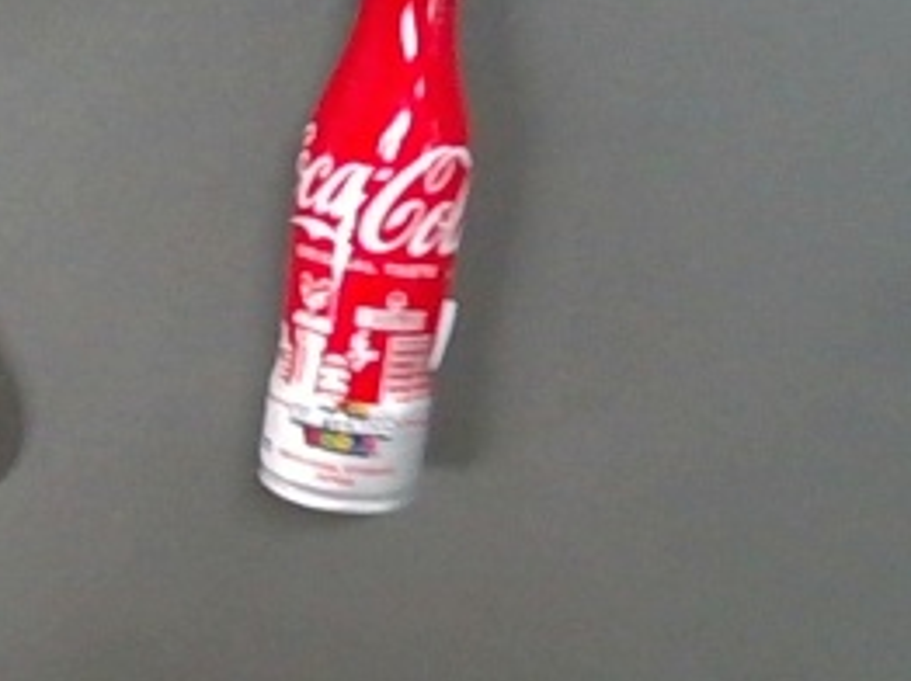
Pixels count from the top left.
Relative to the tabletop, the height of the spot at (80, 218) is 0.000 m.
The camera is 0.443 m above the tabletop.
